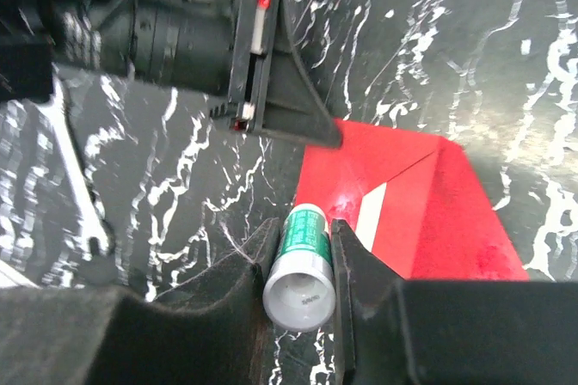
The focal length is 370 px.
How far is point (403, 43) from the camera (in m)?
0.289
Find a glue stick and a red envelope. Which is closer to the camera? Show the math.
Glue stick: at (300, 296), depth ~ 10.5 cm
Red envelope: at (393, 183), depth ~ 29.7 cm
Comparison: 10.5 < 29.7
Closer: glue stick
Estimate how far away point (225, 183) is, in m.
0.360
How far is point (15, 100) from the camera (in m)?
0.183
